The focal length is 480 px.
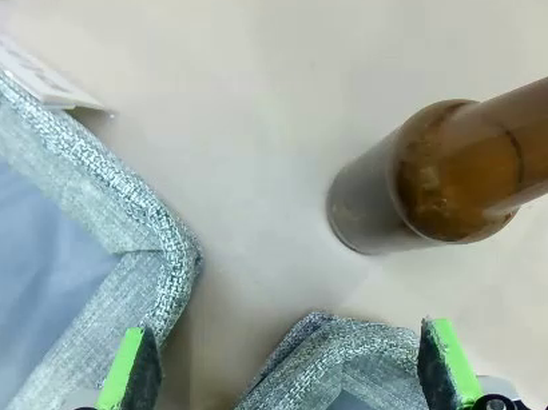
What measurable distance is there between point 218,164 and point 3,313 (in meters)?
0.14

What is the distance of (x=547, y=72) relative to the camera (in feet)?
1.00

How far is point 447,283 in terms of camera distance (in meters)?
0.27

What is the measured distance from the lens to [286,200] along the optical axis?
10.40 inches

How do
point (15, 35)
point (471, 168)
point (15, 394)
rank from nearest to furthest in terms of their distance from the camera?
point (471, 168), point (15, 394), point (15, 35)

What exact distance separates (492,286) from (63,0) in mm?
318

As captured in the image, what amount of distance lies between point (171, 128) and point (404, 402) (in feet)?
0.65

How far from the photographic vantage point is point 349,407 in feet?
0.80

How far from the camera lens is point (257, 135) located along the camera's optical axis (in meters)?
0.27

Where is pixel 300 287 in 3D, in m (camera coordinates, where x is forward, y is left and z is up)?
(0.259, -0.014, -0.045)

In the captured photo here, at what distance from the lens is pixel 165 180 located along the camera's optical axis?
0.26m

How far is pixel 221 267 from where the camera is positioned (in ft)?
0.84

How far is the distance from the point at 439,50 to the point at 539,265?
0.15 m

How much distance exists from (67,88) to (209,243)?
11.8cm

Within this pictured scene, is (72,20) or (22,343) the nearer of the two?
(22,343)

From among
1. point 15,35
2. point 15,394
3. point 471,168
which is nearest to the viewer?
point 471,168

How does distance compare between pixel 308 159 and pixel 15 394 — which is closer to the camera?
pixel 15 394

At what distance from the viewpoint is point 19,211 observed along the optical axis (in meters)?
0.23

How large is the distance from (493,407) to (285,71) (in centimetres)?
22.2

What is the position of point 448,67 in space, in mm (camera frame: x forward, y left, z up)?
(290, -112, 89)

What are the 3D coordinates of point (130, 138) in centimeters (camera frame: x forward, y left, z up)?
(25.7, 7.9, 3.7)

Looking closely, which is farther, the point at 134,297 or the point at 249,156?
the point at 249,156

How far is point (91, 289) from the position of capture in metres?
0.23
